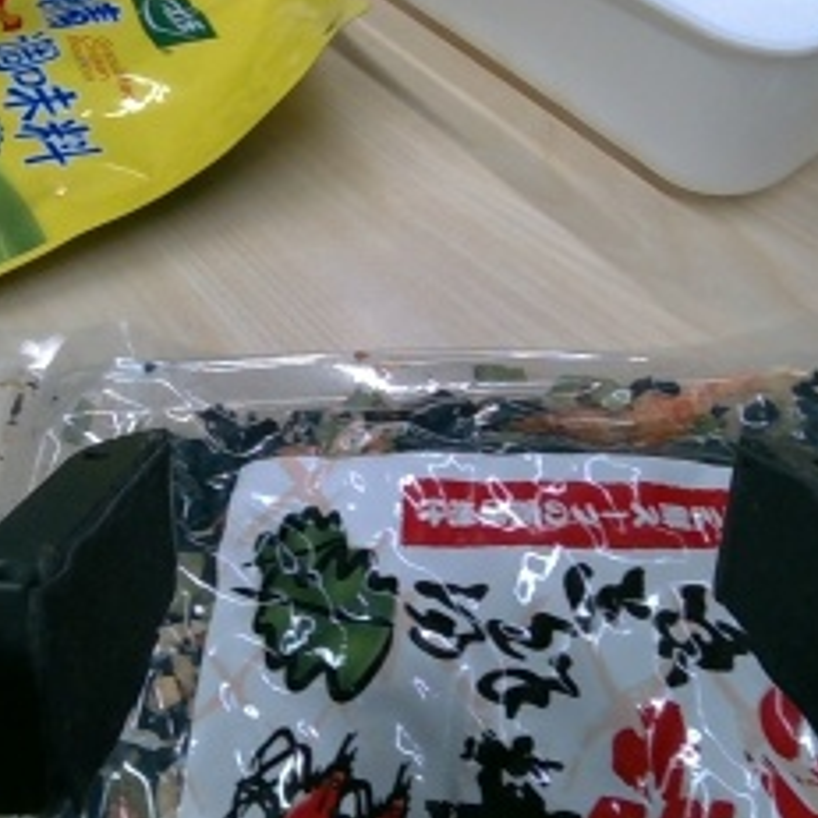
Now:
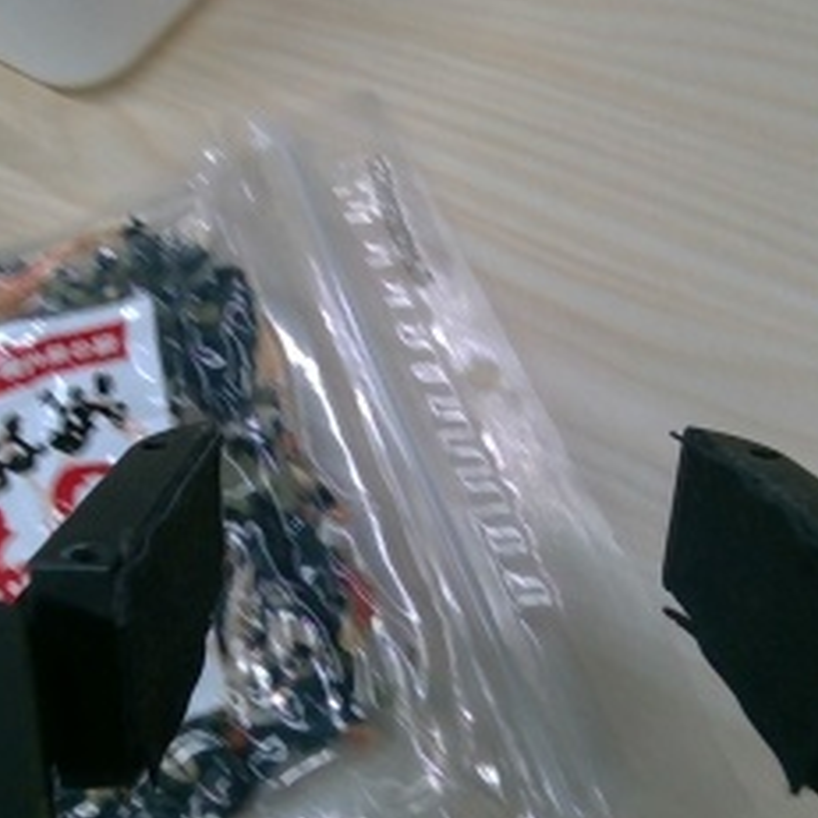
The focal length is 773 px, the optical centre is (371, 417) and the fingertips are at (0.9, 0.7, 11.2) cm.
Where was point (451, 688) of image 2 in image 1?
out of view
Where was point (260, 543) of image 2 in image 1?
out of view
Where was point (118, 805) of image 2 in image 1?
out of view
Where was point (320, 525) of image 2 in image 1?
out of view
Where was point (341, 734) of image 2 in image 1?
out of view
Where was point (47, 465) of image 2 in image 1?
[749, 673]
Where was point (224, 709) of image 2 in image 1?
out of view
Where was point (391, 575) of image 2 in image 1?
out of view
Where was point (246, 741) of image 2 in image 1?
out of view
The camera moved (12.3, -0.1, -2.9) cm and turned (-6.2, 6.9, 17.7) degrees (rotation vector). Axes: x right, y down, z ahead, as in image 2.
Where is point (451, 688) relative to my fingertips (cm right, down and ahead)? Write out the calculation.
Same point in image 1: out of view, so can't triangulate
Depth ≈ 15.3 cm
Right of the camera = (x − centre x) × depth ÷ focal length = (451 − 371) × 15.3 ÷ 773 = 1.6 cm
Down from the camera = (y − centre y) × depth ÷ focal length = (688 − 417) × 15.3 ÷ 773 = 5.4 cm
From the fingertips = (right, down, depth) − fingertips = (1.6, 5.4, 15.3) − (0.9, 0.7, 11.2) = (0.7, 4.7, 4.1) cm
Would the fingertips close on that exact spot? no
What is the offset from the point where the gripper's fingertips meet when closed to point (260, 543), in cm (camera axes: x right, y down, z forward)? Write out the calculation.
Same point in image 1: out of view, so can't triangulate
Depth ≈ 15.8 cm
Right of the camera = (x − centre x) × depth ÷ focal length = (260 − 371) × 15.8 ÷ 773 = -2.3 cm
Down from the camera = (y − centre y) × depth ÷ focal length = (543 − 417) × 15.8 ÷ 773 = 2.6 cm
From the fingertips = (right, down, depth) − fingertips = (-2.3, 2.6, 15.8) − (0.9, 0.7, 11.2) = (-3.2, 1.9, 4.6) cm
Would the fingertips close on that exact spot? no
